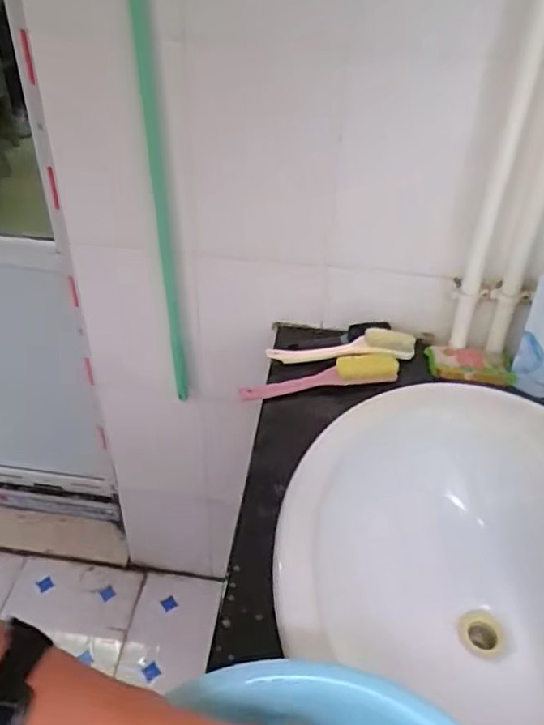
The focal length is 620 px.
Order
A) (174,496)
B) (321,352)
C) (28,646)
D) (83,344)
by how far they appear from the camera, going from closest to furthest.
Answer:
(28,646) → (321,352) → (83,344) → (174,496)

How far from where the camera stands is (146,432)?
4.396 feet

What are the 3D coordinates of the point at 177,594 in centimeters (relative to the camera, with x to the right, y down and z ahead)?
(-22.0, 53.7, 144.6)

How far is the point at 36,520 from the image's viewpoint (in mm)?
1544

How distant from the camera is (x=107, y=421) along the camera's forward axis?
1362 millimetres

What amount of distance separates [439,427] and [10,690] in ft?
1.903

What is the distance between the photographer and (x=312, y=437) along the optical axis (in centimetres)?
78.6

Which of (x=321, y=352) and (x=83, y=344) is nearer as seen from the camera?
(x=321, y=352)

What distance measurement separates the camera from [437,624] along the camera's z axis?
29.93 inches

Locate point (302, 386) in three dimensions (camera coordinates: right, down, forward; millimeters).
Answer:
(43, 33, 859)

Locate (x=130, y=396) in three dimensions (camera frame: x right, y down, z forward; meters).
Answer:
(-0.298, 0.071, 1.296)

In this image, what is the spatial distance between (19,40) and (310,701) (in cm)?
98.1

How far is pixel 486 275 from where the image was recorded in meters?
0.837

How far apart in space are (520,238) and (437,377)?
0.215m

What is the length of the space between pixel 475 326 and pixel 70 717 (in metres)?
0.715

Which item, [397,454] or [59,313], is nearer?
[397,454]

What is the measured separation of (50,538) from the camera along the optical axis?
1511mm

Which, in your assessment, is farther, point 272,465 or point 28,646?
point 272,465

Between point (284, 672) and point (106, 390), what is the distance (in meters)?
0.936

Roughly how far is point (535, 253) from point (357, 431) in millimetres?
330

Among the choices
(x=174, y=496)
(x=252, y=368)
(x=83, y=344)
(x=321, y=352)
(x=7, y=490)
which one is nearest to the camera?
(x=321, y=352)

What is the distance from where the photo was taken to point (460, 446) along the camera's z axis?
776 millimetres

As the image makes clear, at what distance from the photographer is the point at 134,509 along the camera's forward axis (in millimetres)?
1437
